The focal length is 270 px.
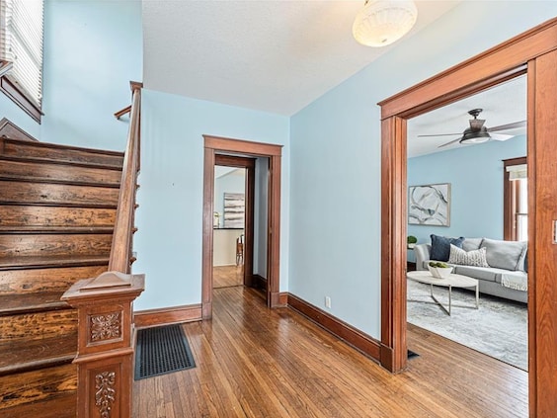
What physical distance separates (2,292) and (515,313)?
16.6ft

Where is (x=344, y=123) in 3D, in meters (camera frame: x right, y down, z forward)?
(0.68, -0.89, 2.84)

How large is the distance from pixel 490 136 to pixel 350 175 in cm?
225

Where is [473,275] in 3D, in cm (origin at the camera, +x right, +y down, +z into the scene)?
(307, 104, 431)

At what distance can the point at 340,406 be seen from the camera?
5.85ft

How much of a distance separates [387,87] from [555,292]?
5.87 ft

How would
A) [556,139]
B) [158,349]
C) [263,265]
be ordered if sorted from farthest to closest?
[263,265], [158,349], [556,139]

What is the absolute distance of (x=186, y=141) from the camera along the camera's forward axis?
326cm

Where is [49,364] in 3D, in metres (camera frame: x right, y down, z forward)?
(-1.07, 0.72, 1.26)

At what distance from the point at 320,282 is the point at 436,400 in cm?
149

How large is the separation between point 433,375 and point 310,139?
8.61ft

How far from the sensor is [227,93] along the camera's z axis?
3127 millimetres

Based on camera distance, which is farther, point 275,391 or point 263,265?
point 263,265

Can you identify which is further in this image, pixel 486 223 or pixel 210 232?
pixel 486 223

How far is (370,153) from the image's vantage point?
8.11 ft

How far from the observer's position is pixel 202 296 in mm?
3271

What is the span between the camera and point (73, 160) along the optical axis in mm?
2792

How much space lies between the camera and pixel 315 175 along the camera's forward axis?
10.8ft

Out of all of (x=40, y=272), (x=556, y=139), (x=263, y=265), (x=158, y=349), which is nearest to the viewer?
(x=556, y=139)

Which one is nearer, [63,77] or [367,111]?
[367,111]

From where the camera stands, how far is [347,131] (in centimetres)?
279

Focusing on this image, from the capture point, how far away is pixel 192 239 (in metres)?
3.27

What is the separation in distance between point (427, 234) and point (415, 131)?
2925 millimetres
